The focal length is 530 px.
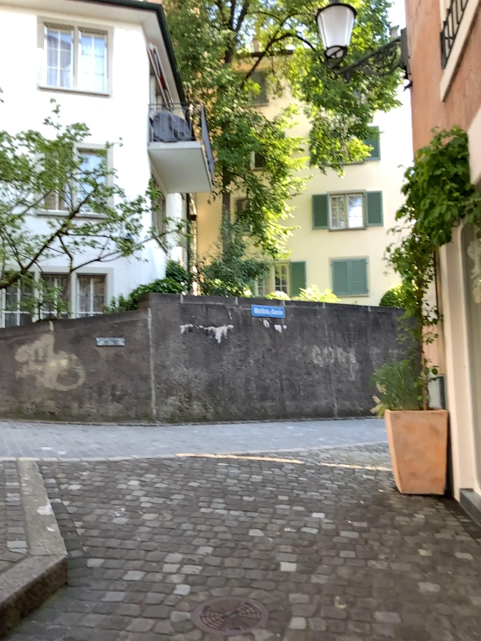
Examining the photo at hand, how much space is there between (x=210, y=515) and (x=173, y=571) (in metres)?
0.74

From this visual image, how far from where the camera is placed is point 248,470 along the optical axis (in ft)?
14.3

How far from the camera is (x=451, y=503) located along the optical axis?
3734 millimetres

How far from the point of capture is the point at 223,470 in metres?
4.32

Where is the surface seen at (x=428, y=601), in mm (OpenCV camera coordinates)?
(768, 1161, 2191)

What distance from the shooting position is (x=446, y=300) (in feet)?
12.9

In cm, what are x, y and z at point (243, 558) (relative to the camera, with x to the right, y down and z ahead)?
(1, 118, 263)

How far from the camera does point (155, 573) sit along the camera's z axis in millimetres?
2480

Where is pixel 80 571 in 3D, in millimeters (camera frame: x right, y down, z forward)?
(-764, 1195, 2523)

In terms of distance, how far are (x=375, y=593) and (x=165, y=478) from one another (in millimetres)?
2099

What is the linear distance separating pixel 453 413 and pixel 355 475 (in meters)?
1.01

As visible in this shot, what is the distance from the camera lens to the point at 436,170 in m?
3.25

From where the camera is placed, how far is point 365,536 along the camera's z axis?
294 cm

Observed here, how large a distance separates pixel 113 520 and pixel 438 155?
2.93 meters

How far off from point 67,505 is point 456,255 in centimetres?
310

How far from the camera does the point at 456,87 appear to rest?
325 centimetres

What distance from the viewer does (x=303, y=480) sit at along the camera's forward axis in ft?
13.5
